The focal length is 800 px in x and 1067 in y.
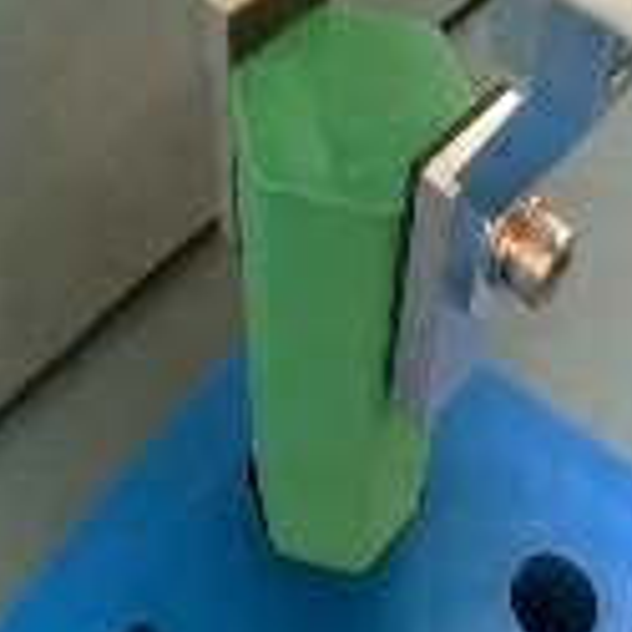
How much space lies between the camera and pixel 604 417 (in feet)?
0.864

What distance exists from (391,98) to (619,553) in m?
0.100

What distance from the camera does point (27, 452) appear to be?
25.9cm

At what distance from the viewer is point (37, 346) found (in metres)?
0.267

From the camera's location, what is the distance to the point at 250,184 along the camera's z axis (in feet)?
0.404

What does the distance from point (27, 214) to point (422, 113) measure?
0.595 ft

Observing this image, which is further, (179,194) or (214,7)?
(179,194)

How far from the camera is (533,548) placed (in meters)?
0.179

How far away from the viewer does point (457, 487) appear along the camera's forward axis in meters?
0.188

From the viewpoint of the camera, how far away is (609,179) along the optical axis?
0.329 metres

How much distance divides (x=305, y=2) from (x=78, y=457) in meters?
0.159

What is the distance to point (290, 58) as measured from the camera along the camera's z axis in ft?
0.443

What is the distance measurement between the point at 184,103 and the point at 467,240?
211 mm

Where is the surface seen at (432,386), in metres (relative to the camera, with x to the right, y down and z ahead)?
(0.019, 0.009, 0.127)

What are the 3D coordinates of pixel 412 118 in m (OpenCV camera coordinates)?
(0.015, -0.022, 0.125)

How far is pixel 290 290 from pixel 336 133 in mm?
19

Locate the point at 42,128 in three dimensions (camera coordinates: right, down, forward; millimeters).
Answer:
(-92, -47, 272)

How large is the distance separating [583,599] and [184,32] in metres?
0.211

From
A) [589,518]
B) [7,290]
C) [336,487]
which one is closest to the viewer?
[336,487]

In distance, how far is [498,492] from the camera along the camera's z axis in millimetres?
188

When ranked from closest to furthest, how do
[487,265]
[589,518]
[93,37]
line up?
[487,265], [589,518], [93,37]

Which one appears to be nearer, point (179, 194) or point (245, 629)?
point (245, 629)
